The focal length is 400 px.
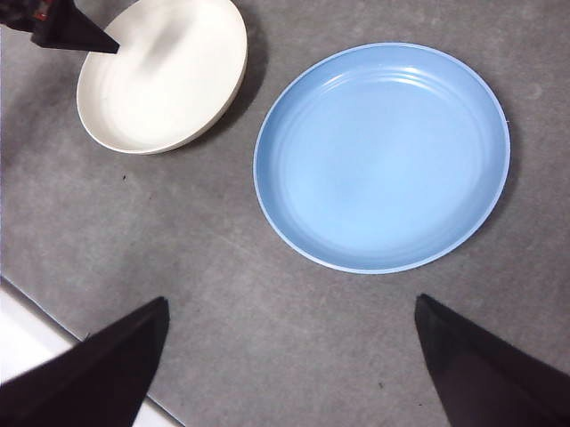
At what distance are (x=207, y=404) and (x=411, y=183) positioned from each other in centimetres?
24.1

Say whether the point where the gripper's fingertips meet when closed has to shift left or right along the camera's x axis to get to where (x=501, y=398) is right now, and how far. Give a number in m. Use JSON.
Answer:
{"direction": "right", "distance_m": 0.041}

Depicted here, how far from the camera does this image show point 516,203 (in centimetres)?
30.3

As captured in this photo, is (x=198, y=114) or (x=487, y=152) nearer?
(x=487, y=152)

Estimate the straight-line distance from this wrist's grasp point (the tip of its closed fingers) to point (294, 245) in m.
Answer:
0.196

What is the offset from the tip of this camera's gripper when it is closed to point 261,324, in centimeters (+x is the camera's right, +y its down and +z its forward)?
(-2.6, 6.3, 20.7)

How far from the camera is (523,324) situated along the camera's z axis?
0.278 metres

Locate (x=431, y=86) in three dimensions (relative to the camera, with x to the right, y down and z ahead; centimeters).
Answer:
(11.8, -10.6, 34.1)

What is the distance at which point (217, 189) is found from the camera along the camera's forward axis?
0.382 metres

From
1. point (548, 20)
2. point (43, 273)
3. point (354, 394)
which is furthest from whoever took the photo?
point (43, 273)

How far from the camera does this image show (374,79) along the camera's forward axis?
359 mm

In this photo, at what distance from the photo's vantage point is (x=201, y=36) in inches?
17.06

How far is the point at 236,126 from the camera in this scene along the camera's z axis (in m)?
0.398

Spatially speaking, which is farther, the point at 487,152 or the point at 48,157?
the point at 48,157

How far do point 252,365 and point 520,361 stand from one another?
0.268 meters

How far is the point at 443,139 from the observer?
0.327 meters

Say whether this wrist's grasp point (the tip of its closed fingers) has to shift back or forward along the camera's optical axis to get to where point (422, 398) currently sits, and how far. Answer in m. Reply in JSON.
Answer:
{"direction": "forward", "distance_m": 0.158}

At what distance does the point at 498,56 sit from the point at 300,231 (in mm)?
224

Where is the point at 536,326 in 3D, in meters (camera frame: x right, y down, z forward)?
(0.167, 0.078, 0.275)

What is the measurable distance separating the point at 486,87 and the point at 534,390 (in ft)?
0.933

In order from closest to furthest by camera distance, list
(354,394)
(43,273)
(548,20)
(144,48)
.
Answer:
(354,394)
(548,20)
(43,273)
(144,48)

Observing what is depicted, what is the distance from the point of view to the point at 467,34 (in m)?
0.357

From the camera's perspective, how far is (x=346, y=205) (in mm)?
335

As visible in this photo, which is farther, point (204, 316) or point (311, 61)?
point (311, 61)

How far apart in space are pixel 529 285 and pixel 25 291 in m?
0.457

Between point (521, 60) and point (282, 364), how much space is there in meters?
0.316

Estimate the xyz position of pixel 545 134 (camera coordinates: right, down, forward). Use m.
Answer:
(0.196, -0.060, 0.311)
